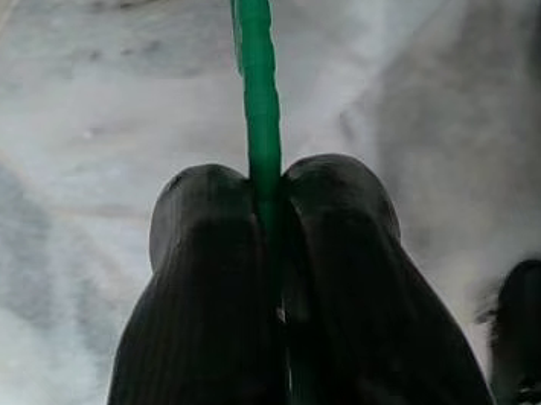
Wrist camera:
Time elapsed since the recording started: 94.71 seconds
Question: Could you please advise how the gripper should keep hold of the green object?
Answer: Pinch it firmly but gently

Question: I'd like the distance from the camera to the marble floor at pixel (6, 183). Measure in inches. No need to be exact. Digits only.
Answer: 23

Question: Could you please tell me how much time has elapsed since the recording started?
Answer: 94.71 seconds have elapsed since the recording started.

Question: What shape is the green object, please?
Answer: Long and thin

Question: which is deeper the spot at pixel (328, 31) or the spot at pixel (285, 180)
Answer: spot at pixel (328, 31)

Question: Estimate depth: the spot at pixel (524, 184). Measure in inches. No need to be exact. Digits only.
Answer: 24

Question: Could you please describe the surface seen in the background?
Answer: A grey and white marbled surface

